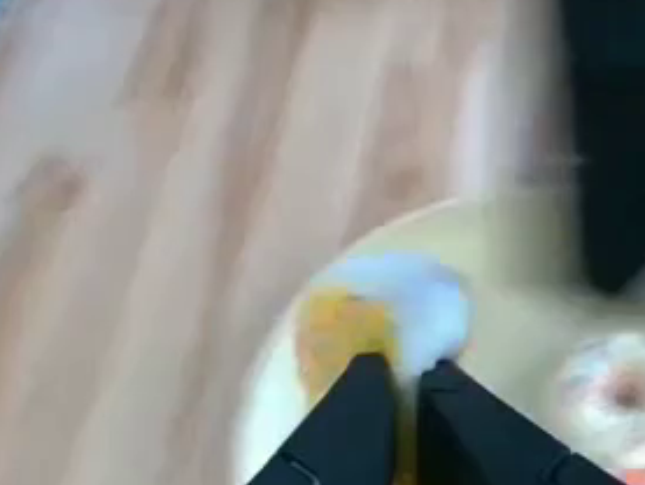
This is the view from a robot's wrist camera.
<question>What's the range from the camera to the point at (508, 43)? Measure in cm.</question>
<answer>36.8 cm</answer>
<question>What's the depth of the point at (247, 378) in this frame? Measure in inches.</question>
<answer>12.4 in</answer>
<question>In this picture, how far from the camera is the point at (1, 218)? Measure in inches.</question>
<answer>15.1 in</answer>
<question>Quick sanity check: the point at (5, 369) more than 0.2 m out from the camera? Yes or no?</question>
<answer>Yes</answer>
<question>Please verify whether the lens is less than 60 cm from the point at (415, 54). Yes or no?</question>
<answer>Yes</answer>
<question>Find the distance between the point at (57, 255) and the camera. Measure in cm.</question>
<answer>36.5 cm</answer>
